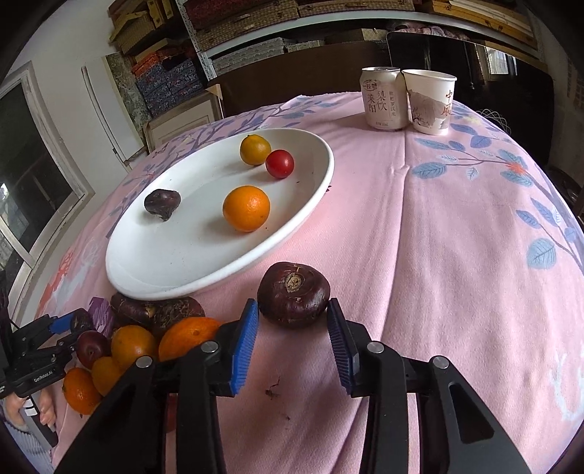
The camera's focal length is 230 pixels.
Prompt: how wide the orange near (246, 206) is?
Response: ~3.5 cm.

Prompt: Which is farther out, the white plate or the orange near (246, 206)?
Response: The white plate.

